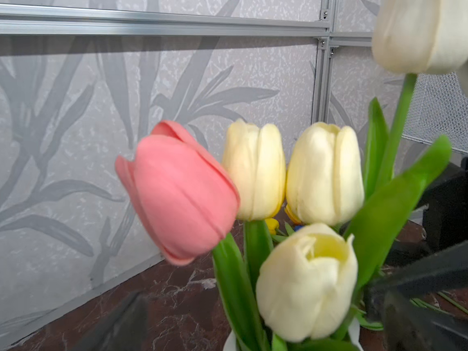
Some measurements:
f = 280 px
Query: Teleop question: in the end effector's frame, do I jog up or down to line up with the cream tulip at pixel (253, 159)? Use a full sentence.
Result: For pointing at the cream tulip at pixel (253, 159), the required vertical shift in the gripper frame is up.
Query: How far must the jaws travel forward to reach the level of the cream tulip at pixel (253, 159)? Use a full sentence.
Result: For the fingertips to be even with the cream tulip at pixel (253, 159), the arm must advance 42mm.
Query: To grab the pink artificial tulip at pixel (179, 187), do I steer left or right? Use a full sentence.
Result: With the gripper as reference, the pink artificial tulip at pixel (179, 187) sits to the left.
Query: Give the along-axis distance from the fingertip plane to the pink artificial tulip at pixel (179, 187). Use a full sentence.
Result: The axial distance from the jaws to the pink artificial tulip at pixel (179, 187) is 21mm.
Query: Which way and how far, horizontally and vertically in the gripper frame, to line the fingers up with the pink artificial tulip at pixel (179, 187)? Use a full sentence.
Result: The alignment correction needed for the pink artificial tulip at pixel (179, 187) in the end effector's frame is 29mm left and 33mm up.
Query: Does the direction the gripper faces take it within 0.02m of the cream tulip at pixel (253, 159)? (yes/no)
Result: no
